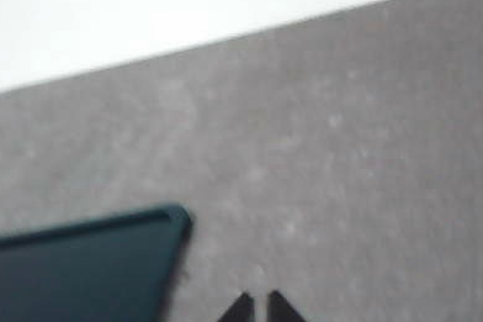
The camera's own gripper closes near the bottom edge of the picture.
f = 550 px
How much should the end effector move right or left, up or down, and forward or back to get to the dark tray seen at (14, 321) (cm)? Round it. -> Left: 16 cm, then down: 15 cm, then forward: 20 cm.
